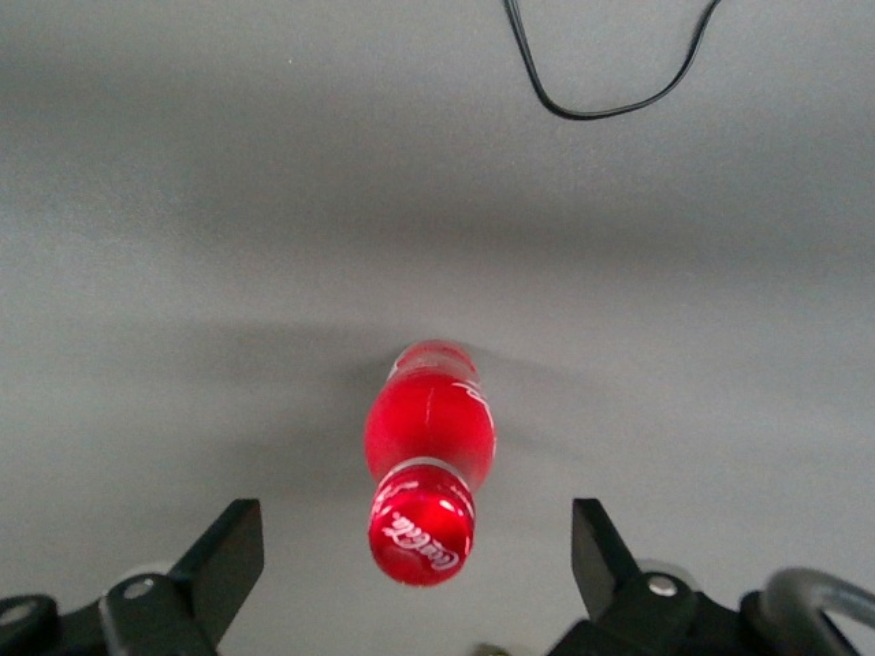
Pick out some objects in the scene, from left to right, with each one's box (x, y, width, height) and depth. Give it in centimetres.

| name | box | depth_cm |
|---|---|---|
| red coca-cola bottle | [365, 340, 130, 246] | 17.0 |
| black cable | [503, 0, 219, 120] | 29.0 |

